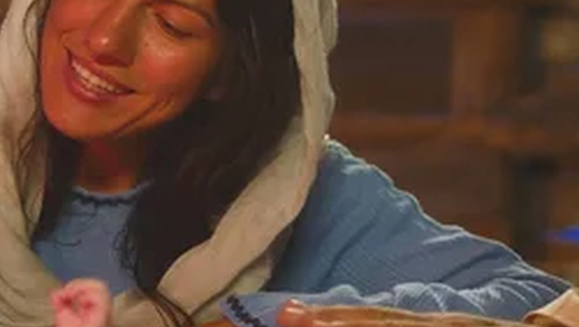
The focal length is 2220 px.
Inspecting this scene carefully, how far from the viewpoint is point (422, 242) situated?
159 inches

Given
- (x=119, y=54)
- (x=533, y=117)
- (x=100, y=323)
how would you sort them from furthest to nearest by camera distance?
(x=533, y=117) > (x=119, y=54) > (x=100, y=323)

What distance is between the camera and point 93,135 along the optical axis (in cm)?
387

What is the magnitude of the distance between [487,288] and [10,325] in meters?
0.85

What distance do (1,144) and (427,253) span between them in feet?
2.61

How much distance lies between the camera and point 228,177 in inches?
159

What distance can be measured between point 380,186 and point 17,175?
2.27ft

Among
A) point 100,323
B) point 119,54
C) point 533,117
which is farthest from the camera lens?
point 533,117

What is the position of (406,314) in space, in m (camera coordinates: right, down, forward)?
(0.17, 0.22, 3.25)

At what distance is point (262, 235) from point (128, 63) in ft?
1.30

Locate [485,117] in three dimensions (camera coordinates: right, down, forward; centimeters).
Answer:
(63, -15, 713)

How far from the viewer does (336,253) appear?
4.11m

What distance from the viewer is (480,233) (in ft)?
23.6

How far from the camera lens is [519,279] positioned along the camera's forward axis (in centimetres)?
392

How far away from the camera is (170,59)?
3.84 m

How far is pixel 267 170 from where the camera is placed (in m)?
4.03

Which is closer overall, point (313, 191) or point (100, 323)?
point (100, 323)

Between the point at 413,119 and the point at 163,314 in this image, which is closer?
the point at 163,314

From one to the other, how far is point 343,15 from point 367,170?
3.14 metres

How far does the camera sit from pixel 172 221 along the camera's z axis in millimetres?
4005

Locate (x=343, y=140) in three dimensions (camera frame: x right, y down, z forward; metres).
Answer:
(0.18, -0.08, 7.30)

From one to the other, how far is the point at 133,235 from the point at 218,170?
0.20 m

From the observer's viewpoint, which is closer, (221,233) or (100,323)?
(100,323)
